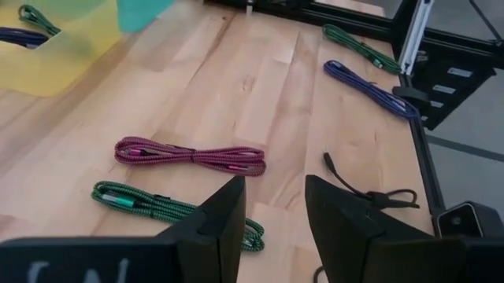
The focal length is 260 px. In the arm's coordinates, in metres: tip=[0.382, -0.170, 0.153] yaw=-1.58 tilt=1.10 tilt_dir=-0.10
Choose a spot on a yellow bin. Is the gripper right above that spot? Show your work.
Yellow bin: at (39, 71)
Where the gripper would land: below the picture
Error right in the picture ~ -0.246 m
Error up in the picture ~ 0.204 m
Picture right, in the arm's axes = (cos(yaw), sin(yaw)) = (cos(-1.58), sin(-1.58)) = (-0.009, -1.000)
Picture up, in the arm's axes = (-sin(yaw), cos(yaw)) = (1.000, -0.009)
Move = error right * picture right + error up * picture up = -0.246 * (-0.009, -1.000) + 0.204 * (1.000, -0.009) = (0.206, 0.244) m
New position = tip + move = (0.382, -0.170) + (0.206, 0.244) = (0.588, 0.074) m
Distance to move = sqrt(0.206**2 + 0.244**2) = 0.319 m
Lined up (within 0.02 m)? 0.319 >= 0.02, so no
